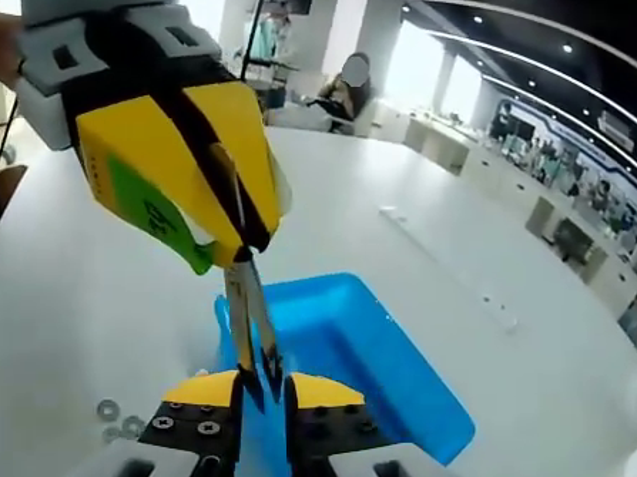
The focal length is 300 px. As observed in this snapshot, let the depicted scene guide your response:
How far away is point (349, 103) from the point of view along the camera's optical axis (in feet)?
7.183

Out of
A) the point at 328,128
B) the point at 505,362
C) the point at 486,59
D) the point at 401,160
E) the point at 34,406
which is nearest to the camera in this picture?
the point at 34,406

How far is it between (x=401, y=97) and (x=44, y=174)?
15.239 ft

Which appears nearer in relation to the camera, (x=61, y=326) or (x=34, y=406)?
(x=34, y=406)

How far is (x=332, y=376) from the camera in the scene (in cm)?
22.1

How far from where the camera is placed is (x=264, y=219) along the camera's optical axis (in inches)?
2.53

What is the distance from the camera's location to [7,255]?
18.2cm

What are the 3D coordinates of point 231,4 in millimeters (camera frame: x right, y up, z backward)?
(-983, 3108, -2985)

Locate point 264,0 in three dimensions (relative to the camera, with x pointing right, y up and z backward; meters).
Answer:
(-0.264, 1.515, -1.458)

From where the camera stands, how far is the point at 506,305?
0.391 meters

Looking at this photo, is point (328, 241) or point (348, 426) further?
point (328, 241)

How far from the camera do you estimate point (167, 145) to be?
0.060m

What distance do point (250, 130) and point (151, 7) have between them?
0.310ft

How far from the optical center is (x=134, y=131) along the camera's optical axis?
57 mm

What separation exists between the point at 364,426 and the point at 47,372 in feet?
0.693

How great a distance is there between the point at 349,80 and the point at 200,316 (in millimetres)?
2395

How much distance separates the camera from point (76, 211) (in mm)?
276
